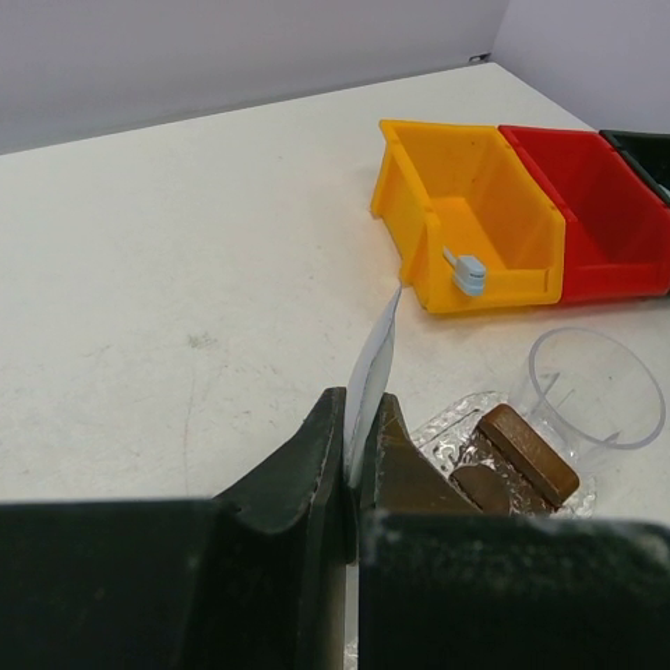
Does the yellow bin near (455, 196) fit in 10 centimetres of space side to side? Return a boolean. False
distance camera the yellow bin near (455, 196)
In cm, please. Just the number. 55.9
